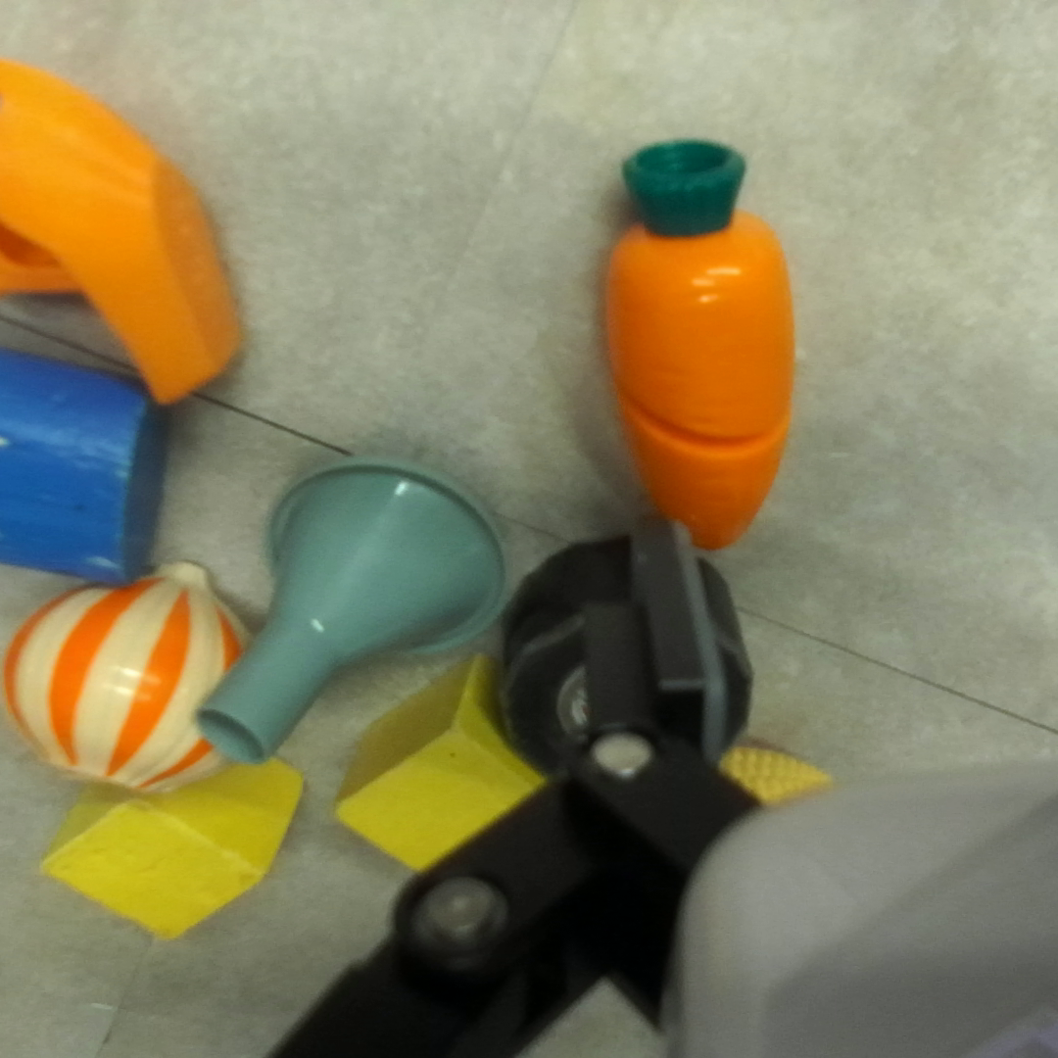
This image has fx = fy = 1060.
How long is the orange carrot, as best you can tell?
Answer:
My estimate is 3.1 in.
How about the orange carrot, does it exceed 0.5 in across? Answer yes or no.
Answer:
yes
